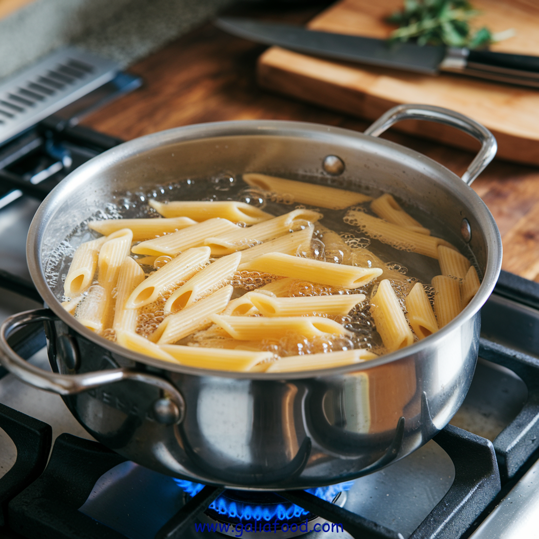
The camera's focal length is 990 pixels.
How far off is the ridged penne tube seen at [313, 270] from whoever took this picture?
It's roughly 0.461 m from the lens.
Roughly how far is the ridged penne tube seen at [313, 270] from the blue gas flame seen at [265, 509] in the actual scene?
Straight line: 0.110 m.
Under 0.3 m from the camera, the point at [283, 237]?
No
